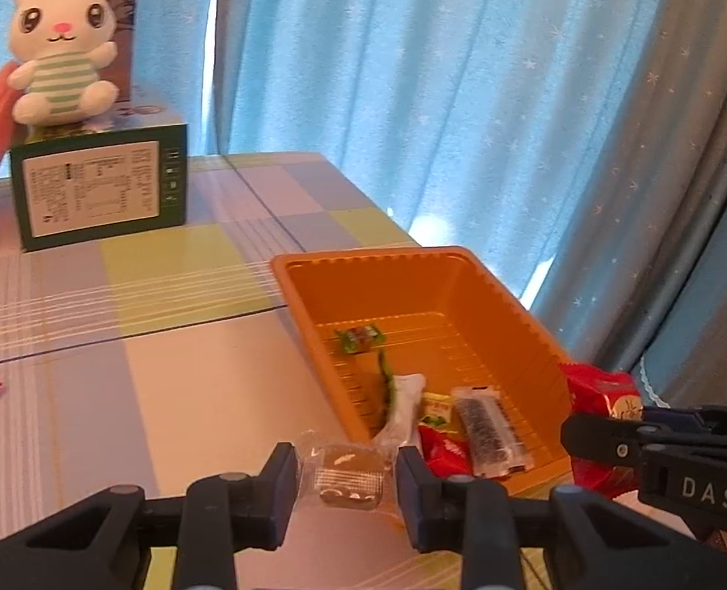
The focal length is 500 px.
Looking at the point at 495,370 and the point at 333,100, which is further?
the point at 333,100

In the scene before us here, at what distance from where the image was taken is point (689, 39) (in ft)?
2.894

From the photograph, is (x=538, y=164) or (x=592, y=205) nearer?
(x=538, y=164)

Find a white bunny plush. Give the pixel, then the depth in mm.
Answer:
(62, 53), 414 mm

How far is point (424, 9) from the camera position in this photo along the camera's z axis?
0.777 metres

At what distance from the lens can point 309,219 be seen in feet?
2.111

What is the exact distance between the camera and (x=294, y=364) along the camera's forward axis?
429 mm

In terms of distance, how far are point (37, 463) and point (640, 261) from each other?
1.317 m

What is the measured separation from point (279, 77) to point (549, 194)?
59.8 centimetres

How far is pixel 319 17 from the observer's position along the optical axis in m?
0.767

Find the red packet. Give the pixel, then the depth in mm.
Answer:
(606, 395), 198 mm

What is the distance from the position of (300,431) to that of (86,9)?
482mm

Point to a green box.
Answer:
(102, 194)

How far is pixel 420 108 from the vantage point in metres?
0.880

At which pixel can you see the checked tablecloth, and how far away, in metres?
(129,381), 0.370 metres

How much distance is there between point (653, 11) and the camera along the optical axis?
798mm

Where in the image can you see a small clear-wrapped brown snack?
[349,481]

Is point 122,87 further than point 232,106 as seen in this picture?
No

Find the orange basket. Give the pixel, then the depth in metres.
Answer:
(516, 321), 0.449 metres

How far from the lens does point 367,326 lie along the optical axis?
0.464 metres

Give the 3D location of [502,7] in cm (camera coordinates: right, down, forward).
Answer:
(26.1, -54.4, 80.7)

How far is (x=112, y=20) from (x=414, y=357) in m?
0.495

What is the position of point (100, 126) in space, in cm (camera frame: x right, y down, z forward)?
(-28.3, -18.9, 47.2)
